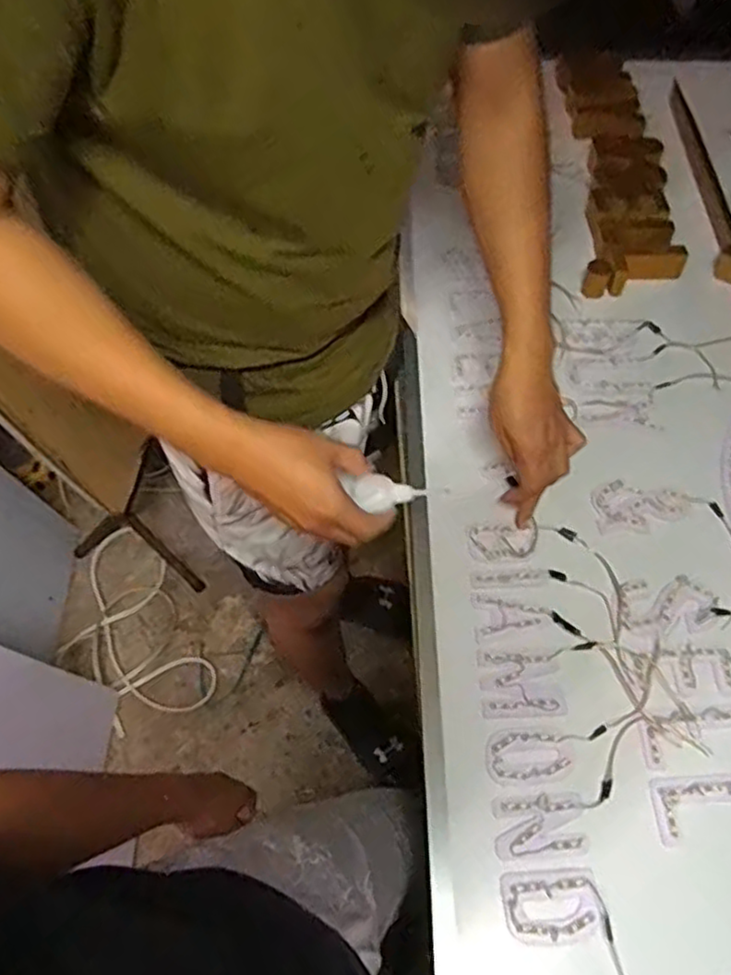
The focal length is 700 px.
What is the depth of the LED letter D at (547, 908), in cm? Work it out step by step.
Edges: (502, 907), (605, 907)
True size: about 8.7 cm
Size in the image = 605 - 502 = 103 px
Depth = focal length * true size / size in the image = 700 * 8.7 / 103 = 59.1 cm
